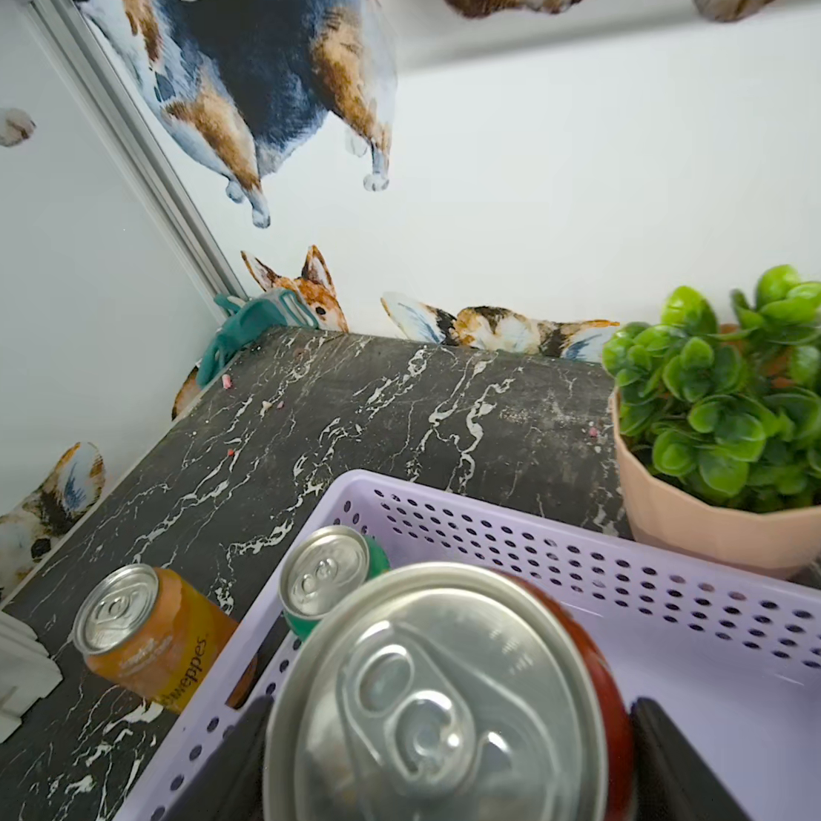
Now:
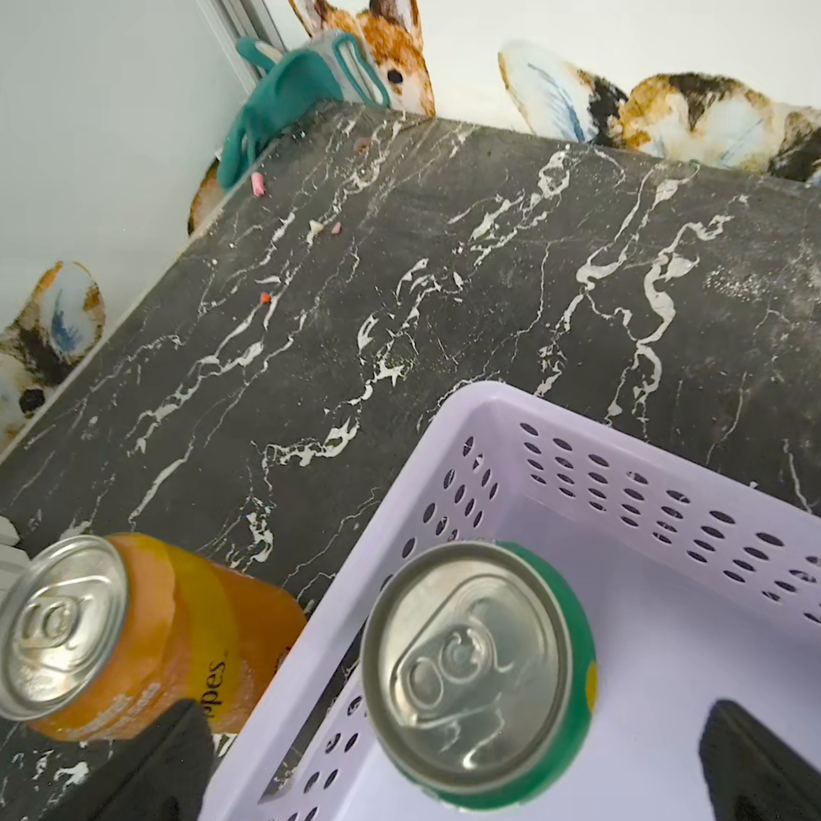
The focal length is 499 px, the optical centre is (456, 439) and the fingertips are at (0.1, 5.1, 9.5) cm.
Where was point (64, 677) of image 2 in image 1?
[120, 631]
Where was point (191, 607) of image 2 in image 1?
[189, 608]
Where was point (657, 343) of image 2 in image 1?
[472, 452]
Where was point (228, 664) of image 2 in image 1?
[207, 643]
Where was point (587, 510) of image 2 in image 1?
[426, 545]
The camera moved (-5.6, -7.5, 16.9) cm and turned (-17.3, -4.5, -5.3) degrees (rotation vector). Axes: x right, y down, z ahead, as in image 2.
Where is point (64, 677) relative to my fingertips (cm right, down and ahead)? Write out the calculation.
In image 1: (120, 631)
Lens distortion: small
Without the rotation = (120, 631) rotated by (17.3, 4.5, 5.3) degrees = (183, 441)
Shift in y = 441 - 677 = -236 px
Pixels from centre = 441 - 439 = 2 px
Depth = (focal length * move down - pixels from centre * move ahead) / shift = (499 * (-7.5) - 2 * 16.9) / (-236) = (-3742.5 - 33.8) / (-236) = -3776.3 / (-236) = 16.0 cm
Right of the camera ≈ -12.6 cm
Down from the camera ≈ 7.1 cm
Offset = (right, down, depth) - fingertips = (-12.6, 7.1, 16.0) - (0.1, 5.1, 9.5) = (-12.7, 2.0, 6.5) cm
Between the fingers? no
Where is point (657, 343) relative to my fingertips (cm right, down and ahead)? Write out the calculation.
In image 1: (472, 452)
Lens distortion: small
Without the rotation = (472, 452) rotated by (17.3, 4.5, 5.3) degrees = (519, 301)
Shift in x = 519 - 657 = -138 px
Pixels from centre = 519 - 456 = 63 px
Depth = (focal length * move right - pixels from centre * move ahead) / shift = (499 * (-5.6) - 63 * 16.9) / (-138) = (-2794.4 - 1064.7) / (-138) = -3859.1 / (-138) = 28.0 cm
Right of the camera ≈ 11.3 cm
Down from the camera ≈ -5.0 cm
Offset = (right, down, depth) - fingertips = (11.3, -5.0, 28.0) - (0.1, 5.1, 9.5) = (11.2, -10.1, 18.5) cm
Between the fingers? no
